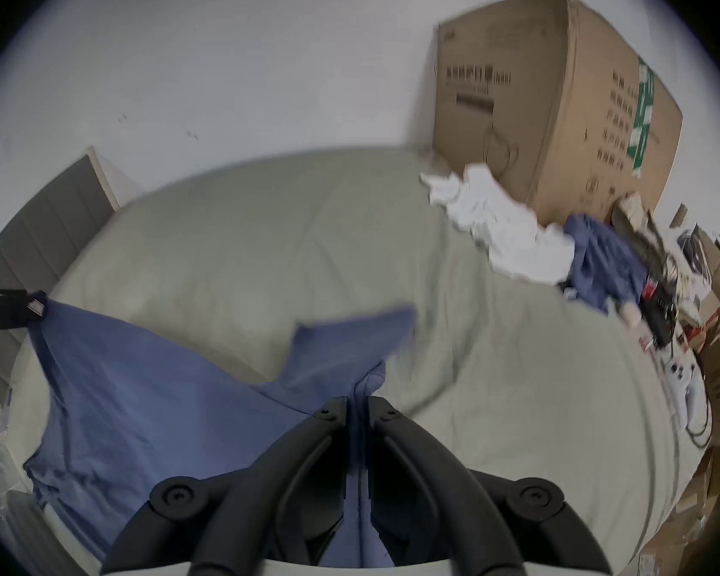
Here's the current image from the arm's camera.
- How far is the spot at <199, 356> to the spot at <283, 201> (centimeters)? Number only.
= 37.1
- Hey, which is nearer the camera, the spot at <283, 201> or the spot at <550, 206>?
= spot at <550, 206>
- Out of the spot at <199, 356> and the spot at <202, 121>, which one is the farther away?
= spot at <202, 121>
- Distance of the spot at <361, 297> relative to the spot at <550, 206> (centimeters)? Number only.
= 40.2
